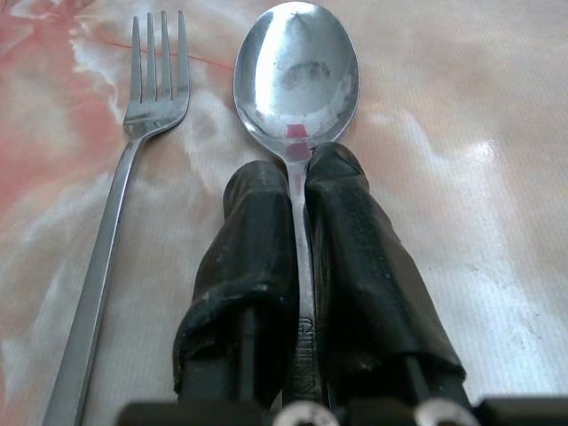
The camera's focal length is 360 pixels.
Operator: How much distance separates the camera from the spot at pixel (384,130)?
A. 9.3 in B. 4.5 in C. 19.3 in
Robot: B
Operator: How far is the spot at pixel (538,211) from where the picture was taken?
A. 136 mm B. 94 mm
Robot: B
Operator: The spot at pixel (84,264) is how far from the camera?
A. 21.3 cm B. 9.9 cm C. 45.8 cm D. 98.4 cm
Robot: B
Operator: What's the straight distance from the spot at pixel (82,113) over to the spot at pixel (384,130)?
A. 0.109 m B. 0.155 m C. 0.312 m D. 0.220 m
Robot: A
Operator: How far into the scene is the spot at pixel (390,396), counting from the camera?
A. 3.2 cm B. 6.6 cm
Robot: B
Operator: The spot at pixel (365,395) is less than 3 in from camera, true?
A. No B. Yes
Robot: B
